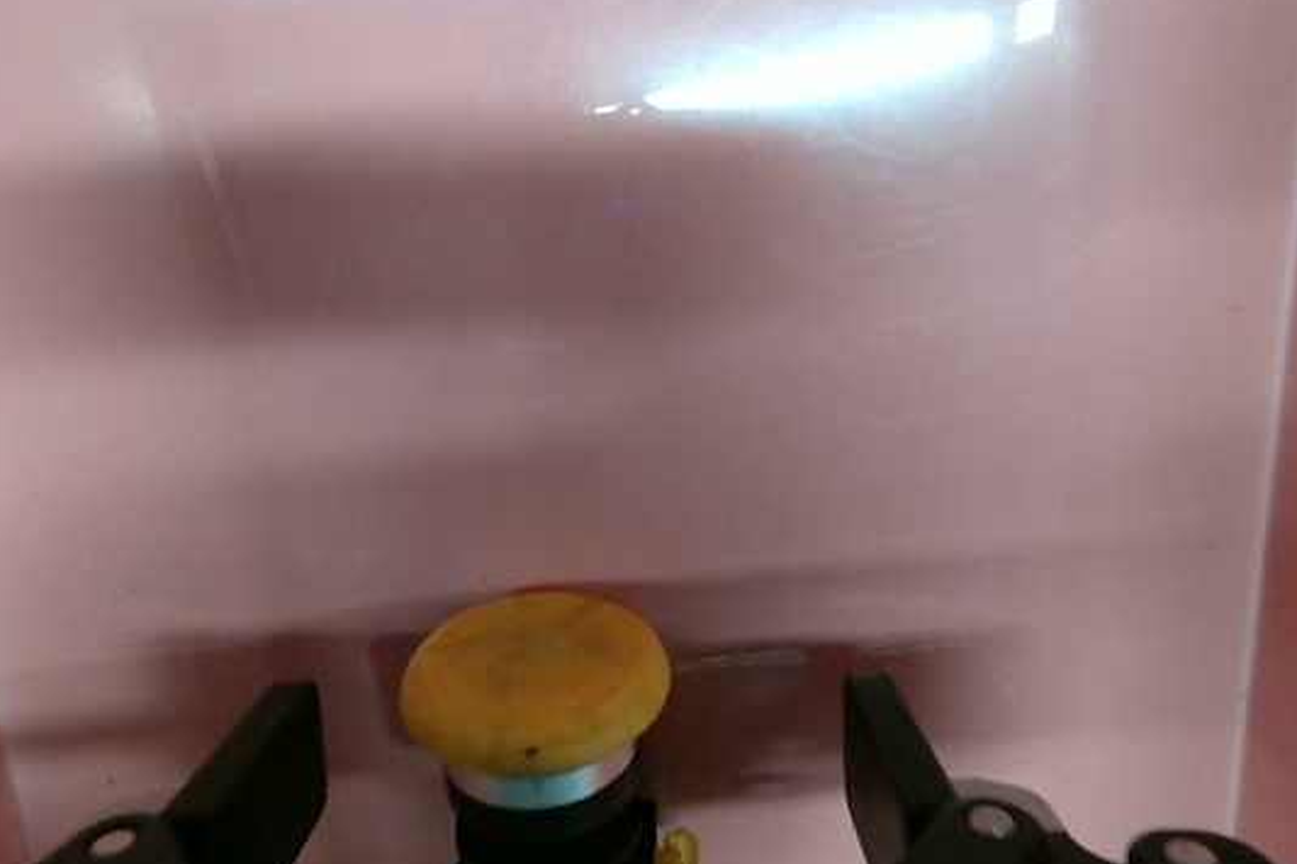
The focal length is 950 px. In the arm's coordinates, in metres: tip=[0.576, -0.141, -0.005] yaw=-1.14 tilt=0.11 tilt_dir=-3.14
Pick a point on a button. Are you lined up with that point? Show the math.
Button: at (534, 680)
Going straight down, the gripper lands at: (586, 721)
Offset right in the picture ~ -0.006 m
Offset up in the picture ~ 0.019 m
Picture right, in the arm's axes = (cos(yaw), sin(yaw)) = (cos(-1.14), sin(-1.14)) = (0.418, -0.909)
Picture up, in the arm's axes = (-sin(yaw), cos(yaw)) = (0.909, 0.418)
Move = offset right * picture right + offset up * picture up = -0.006 * (0.418, -0.909) + 0.019 * (0.909, 0.418) = (0.015, 0.013) m
Target = tip + move = (0.576, -0.141) + (0.015, 0.013) = (0.591, -0.128) m
Distance to move = sqrt(0.015**2 + 0.013**2) = 0.01985 m
Lined up (within 0.02 m)? 0.01985 < 0.02, so yes
